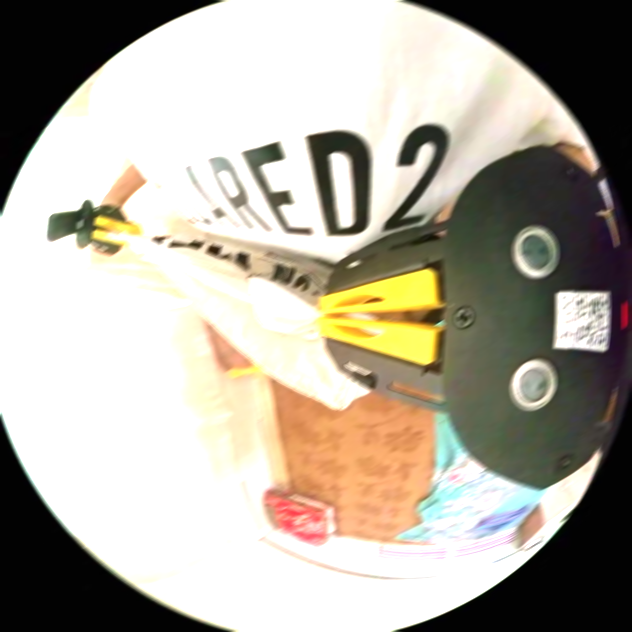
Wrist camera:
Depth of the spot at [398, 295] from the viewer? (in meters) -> 0.074
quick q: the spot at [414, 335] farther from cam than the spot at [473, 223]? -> Yep
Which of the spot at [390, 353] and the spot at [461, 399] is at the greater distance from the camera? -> spot at [390, 353]
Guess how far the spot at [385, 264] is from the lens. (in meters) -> 0.079
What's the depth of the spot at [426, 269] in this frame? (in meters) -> 0.064
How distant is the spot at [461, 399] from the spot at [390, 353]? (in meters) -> 0.036
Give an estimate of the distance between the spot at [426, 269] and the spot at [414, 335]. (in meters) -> 0.026
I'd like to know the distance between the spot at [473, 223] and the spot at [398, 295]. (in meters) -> 0.040
